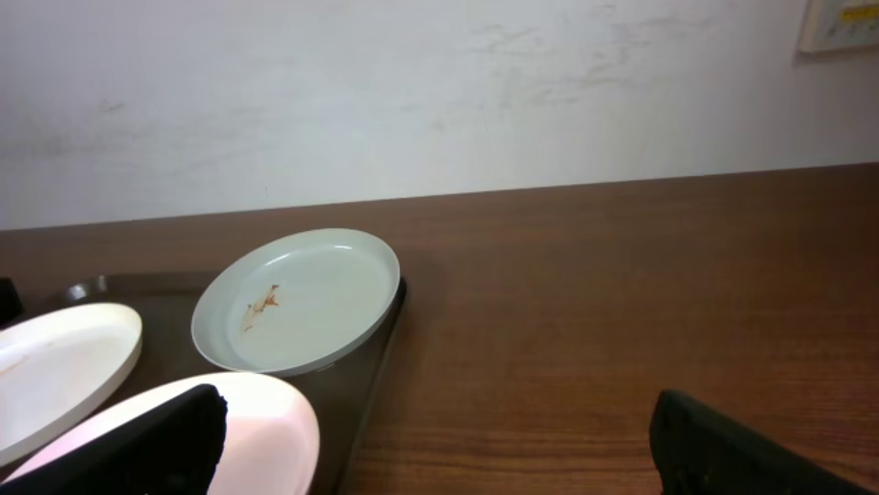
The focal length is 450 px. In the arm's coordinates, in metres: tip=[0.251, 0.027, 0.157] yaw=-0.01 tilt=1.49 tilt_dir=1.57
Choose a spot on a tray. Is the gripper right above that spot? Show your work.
Tray: pixel (337, 387)
Going straight down, the gripper lands: below the picture
Offset right in the picture ≈ -0.098 m
Offset up in the picture ≈ 0.174 m
Picture right, in the arm's axes = (cos(yaw), sin(yaw)) = (cos(-0.01), sin(-0.01)) = (1.000, -0.010)
Picture up, in the arm's axes = (-sin(yaw), cos(yaw)) = (0.010, 1.000)
Move = offset right × picture right + offset up × picture up = -0.098 × (1.000, -0.010) + 0.174 × (0.010, 1.000) = (-0.096, 0.175) m
Goal = tip + move = (0.251, 0.027) + (-0.096, 0.175) = (0.155, 0.202) m
Distance to move = √((-0.096)² + 0.175²) = 0.200 m
Lined up (within 0.02 m)? 0.200 ≥ 0.02, so no
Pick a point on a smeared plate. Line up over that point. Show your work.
Smeared plate: pixel (294, 304)
Going straight down, the gripper lands: below the picture
Offset right in the picture ≈ -0.156 m
Offset up in the picture ≈ 0.273 m
Picture right, in the arm's axes = (cos(yaw), sin(yaw)) = (cos(-0.01), sin(-0.01)) = (1.000, -0.010)
Picture up, in the arm's axes = (-sin(yaw), cos(yaw)) = (0.010, 1.000)
Move = offset right × picture right + offset up × picture up = -0.156 × (1.000, -0.010) + 0.273 × (0.010, 1.000) = (-0.153, 0.275) m
Goal = tip + move = (0.251, 0.027) + (-0.153, 0.275) = (0.098, 0.302) m
Distance to move = √((-0.153)² + 0.275²) = 0.315 m
Lined up to begin with (within 0.02 m)? 0.315 ≥ 0.02, so no
